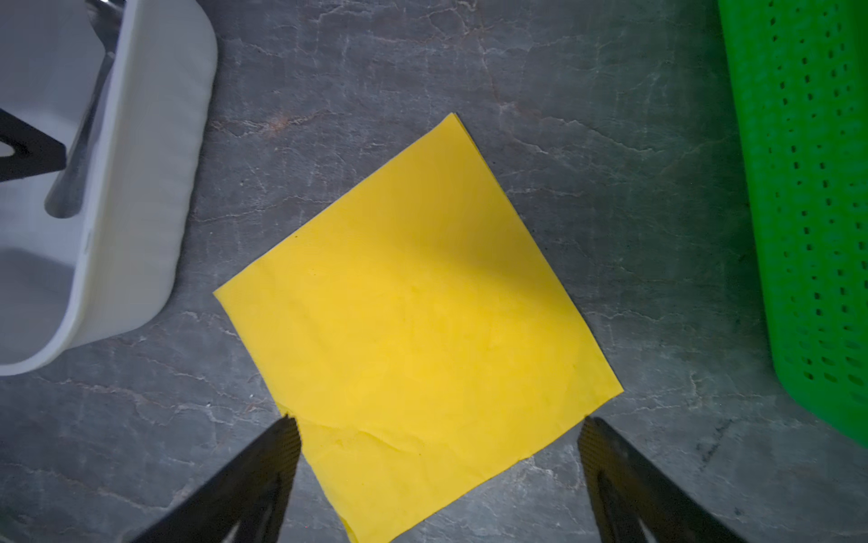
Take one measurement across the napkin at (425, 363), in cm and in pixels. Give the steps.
Physical size: about 19.9 cm
Edge pixels: (328, 207), (495, 475)
Size in the image = sqrt((495 - 328)^2 + (475 - 207)^2) = 316 px
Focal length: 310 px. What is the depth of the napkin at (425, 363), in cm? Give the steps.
Distance from the camera = focal length * physical size / size in the image = 310 * 19.9 / 316 = 19.5 cm
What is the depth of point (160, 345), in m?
0.22
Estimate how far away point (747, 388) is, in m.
0.19
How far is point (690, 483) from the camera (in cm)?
18.8
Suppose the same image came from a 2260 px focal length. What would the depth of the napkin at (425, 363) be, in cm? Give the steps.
Distance from the camera = focal length * physical size / size in the image = 2260 * 19.9 / 316 = 142.3 cm
